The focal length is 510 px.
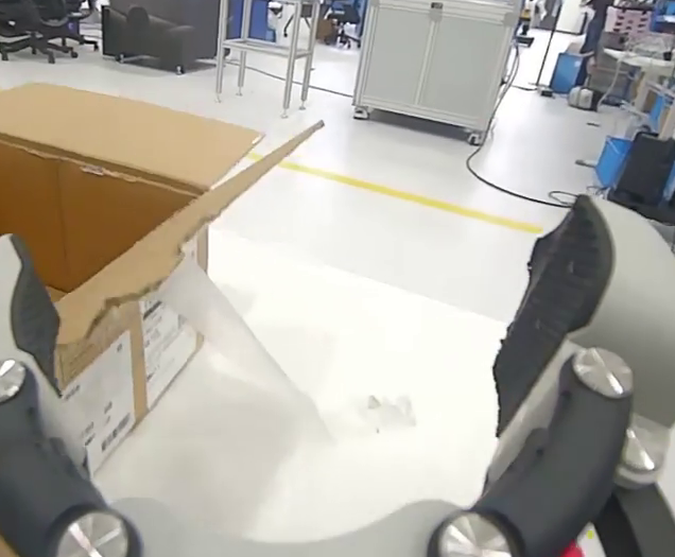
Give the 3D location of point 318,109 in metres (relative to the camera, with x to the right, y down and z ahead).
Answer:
(-0.175, -1.340, 3.920)

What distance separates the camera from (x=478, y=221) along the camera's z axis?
2509 mm

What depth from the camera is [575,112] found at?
16.721 ft

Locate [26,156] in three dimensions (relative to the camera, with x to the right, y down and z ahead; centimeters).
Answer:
(-28.5, -10.8, 42.8)

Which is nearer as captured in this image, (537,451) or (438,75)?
(537,451)

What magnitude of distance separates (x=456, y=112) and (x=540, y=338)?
3904 mm

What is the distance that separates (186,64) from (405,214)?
3.03 metres

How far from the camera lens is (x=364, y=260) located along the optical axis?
2.03 m

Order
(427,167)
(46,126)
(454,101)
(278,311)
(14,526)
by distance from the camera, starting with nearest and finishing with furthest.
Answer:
(14,526) < (46,126) < (278,311) < (427,167) < (454,101)

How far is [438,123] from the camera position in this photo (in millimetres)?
4029

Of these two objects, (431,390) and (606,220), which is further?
(431,390)

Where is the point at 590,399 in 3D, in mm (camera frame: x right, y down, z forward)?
(36, 17, 76)

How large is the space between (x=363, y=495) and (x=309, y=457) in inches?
1.93

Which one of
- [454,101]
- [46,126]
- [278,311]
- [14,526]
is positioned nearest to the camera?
[14,526]

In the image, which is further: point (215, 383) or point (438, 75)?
point (438, 75)

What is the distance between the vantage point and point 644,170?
8.247 ft

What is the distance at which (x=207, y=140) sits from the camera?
46.1cm

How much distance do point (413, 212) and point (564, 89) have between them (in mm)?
4167

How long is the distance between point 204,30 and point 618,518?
4.94 metres

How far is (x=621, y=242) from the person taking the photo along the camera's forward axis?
8.7 cm

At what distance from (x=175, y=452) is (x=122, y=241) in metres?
0.19

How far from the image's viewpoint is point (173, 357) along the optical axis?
1.380ft

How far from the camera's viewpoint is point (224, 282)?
0.58 metres
